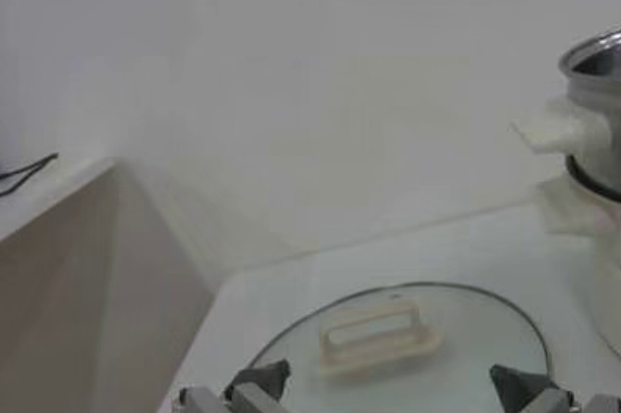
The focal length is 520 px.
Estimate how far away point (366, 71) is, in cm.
60.7
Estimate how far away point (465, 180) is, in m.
0.665
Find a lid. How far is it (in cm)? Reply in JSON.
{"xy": [391, 354], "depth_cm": 41.6}
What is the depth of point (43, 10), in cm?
57.8
